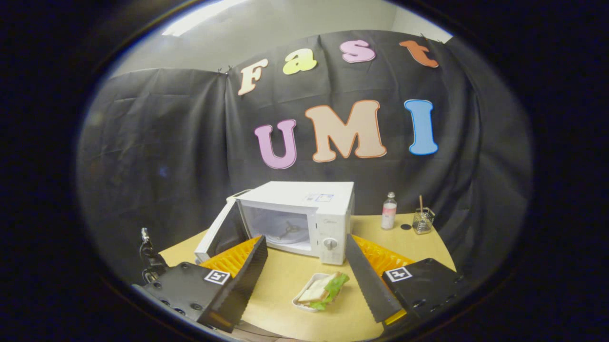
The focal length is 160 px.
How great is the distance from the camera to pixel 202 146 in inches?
33.30

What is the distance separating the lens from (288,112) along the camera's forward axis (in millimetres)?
779

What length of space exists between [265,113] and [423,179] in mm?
974

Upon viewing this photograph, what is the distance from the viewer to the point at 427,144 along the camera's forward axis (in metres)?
0.544

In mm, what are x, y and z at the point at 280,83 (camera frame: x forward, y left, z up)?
(762, 148, 625)

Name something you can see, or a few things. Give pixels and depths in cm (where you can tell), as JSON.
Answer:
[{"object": "bottle", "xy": [389, 210], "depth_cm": 55.3}, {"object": "white tray", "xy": [304, 303]}, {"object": "sandwich", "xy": [323, 289]}, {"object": "microwave oven", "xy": [299, 218], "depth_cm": 71.7}, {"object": "glass holder", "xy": [423, 223]}, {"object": "wooden table", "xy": [286, 280], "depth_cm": 36.7}]

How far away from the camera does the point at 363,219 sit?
2.296ft

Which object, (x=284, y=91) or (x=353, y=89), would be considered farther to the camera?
(x=284, y=91)

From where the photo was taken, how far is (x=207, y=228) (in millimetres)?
864

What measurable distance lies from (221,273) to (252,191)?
1.949ft

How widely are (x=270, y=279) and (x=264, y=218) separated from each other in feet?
1.167

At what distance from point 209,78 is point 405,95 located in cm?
136.1

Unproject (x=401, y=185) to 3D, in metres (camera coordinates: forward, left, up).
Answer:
(0.642, -0.470, -0.064)

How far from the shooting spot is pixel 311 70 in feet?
2.214

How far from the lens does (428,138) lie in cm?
53.4

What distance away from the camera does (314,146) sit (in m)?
0.761

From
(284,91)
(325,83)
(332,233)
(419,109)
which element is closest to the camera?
(332,233)

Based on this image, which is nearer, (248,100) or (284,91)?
(284,91)
